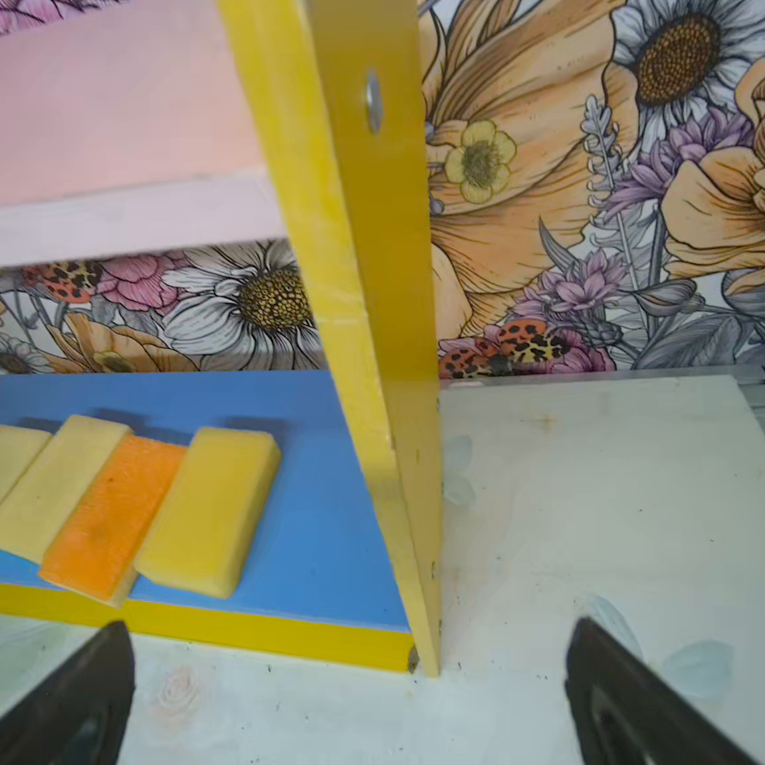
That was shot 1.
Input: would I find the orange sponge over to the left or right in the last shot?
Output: left
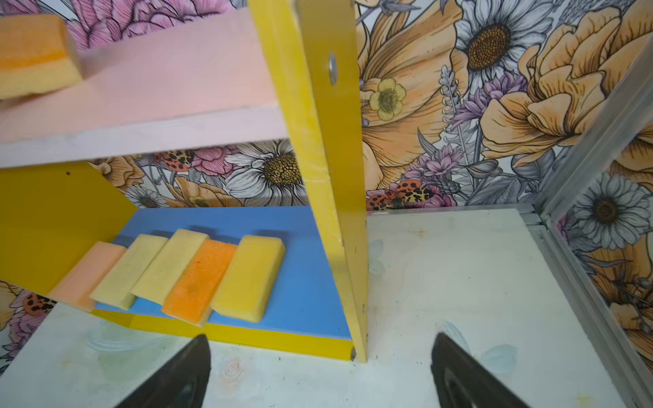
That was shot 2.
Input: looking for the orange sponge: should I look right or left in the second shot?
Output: left
